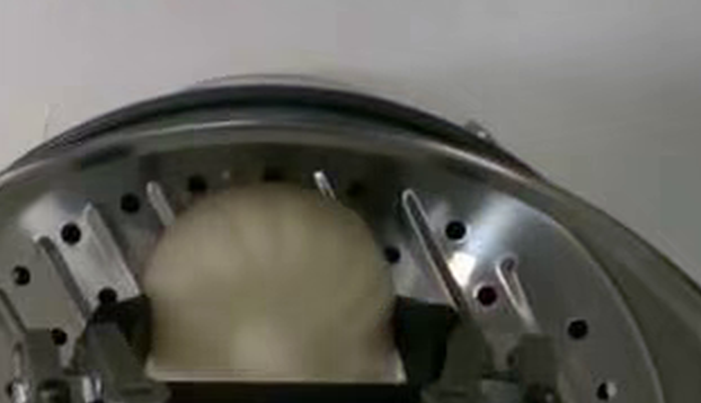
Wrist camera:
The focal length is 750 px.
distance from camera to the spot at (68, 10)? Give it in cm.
36.1 cm
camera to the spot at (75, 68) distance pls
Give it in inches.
14.5 in
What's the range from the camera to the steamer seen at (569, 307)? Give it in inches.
10.3 in
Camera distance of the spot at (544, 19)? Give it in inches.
15.5 in
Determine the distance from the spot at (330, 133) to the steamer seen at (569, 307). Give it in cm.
12.6 cm
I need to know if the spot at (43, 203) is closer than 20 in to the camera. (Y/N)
Y
